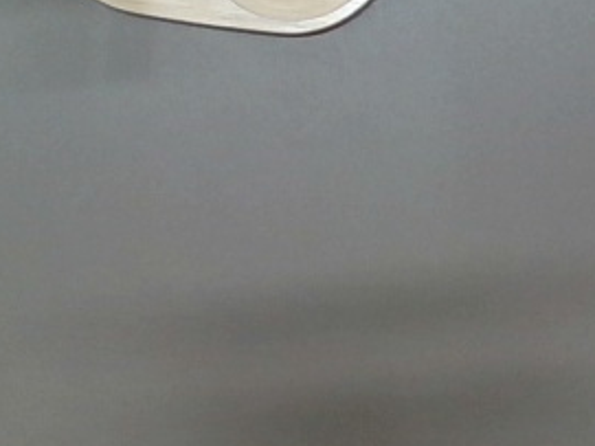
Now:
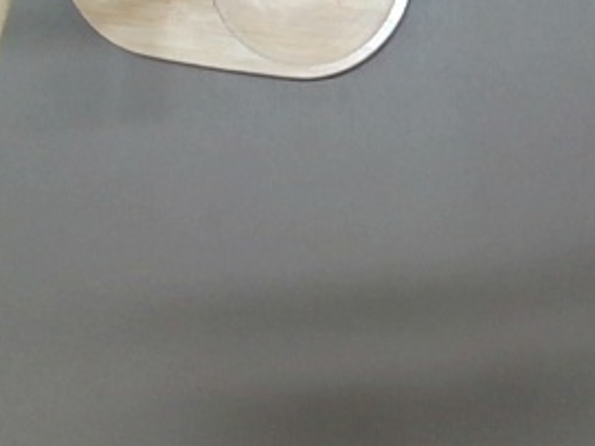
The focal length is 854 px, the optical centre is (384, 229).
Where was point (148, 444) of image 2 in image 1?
[138, 411]
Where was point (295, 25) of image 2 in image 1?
out of view
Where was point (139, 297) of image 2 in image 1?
[127, 260]
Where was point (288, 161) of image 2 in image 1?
[277, 119]
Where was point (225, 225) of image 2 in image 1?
[213, 185]
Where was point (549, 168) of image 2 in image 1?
[544, 123]
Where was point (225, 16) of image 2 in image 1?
out of view
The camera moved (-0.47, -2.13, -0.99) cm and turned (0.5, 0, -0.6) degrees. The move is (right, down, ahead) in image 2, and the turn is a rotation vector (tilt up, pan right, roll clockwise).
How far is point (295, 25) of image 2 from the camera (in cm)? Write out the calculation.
In image 1: out of view, so can't triangulate
Estimated depth ≈ 52.4 cm
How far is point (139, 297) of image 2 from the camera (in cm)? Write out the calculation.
In image 1: (127, 260)
Lens distortion: small
With the camera's turn undone = (127, 260) rotated by (-0.5, 0, 0.6) degrees = (127, 265)
Disparity in y = 265 - 297 = -32 px
Pixels from centre = 265 - 229 = 36 px
Depth = (focal length * move down - pixels from centre * move ahead) / disparity = (854 * (-2.13) - 36 * (-0.99)) / (-32) = (-1819.02 - (-35.64)) / (-32) = -1783.38 / (-32) = 55.7 cm
